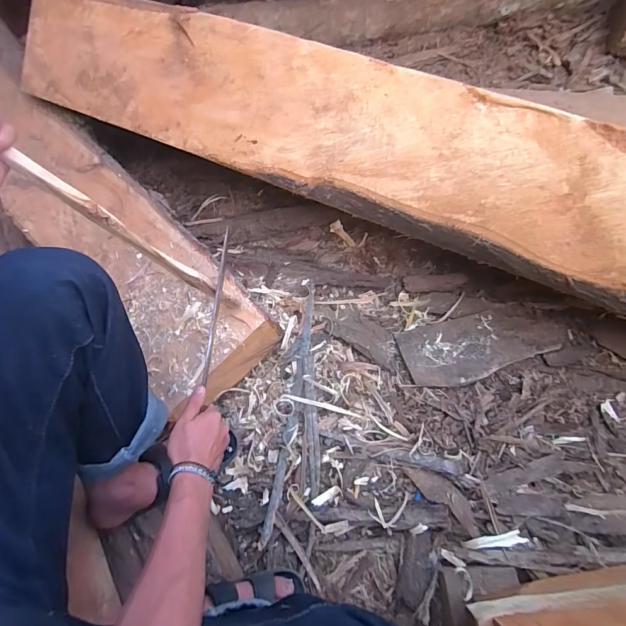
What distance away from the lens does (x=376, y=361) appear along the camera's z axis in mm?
863

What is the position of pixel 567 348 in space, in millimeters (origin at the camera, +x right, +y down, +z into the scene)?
(554, 74, 846)

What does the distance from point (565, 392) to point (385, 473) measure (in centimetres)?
41.2

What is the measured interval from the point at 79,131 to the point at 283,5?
797 millimetres

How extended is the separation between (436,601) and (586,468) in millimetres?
372

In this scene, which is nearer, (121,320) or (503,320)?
(121,320)

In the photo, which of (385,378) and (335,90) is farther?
(385,378)

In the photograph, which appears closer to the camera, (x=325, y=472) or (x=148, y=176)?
(x=325, y=472)

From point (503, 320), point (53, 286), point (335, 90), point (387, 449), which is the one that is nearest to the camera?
point (53, 286)

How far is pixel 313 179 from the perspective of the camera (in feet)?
2.439

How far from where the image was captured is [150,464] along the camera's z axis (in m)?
0.624

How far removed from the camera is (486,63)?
1176mm

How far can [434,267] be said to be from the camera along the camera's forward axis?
97.0 centimetres

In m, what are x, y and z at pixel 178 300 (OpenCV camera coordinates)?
(-0.275, -0.027, 0.732)

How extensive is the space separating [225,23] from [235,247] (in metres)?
0.504

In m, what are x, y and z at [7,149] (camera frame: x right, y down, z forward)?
(-0.285, -0.153, 0.319)

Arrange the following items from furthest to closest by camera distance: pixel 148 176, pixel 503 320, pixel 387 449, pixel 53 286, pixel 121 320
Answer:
pixel 148 176 > pixel 503 320 > pixel 387 449 > pixel 121 320 > pixel 53 286

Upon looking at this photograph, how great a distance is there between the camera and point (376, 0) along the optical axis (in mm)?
1134

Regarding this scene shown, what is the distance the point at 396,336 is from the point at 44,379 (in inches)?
27.41

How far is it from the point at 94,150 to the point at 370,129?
26.17 inches

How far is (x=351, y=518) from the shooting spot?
29.28 inches

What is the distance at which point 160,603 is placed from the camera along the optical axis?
321 millimetres

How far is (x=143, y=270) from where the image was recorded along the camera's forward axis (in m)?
0.754
